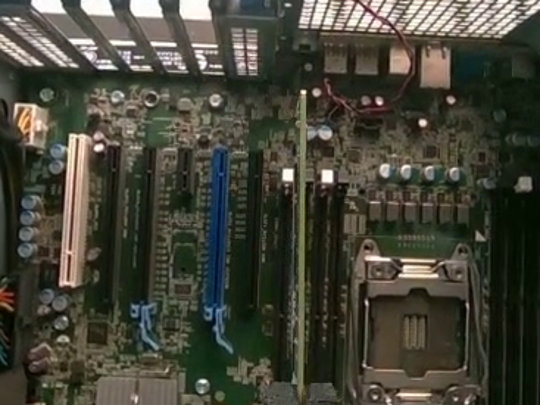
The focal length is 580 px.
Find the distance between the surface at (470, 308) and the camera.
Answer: about 34.0 cm
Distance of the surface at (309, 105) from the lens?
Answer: about 34.4 cm
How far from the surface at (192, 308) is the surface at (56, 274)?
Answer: about 8.0 cm
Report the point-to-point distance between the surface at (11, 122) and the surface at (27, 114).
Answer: about 2.3 cm
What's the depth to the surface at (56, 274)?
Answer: about 33.5 cm
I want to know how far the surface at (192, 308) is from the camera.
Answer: about 33.9 cm
